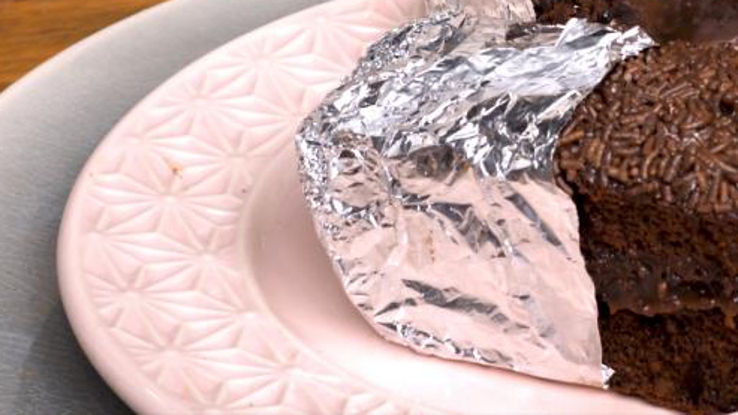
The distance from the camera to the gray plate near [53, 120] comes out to 55.4cm.
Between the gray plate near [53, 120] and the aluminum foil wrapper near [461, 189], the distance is 10.9cm.
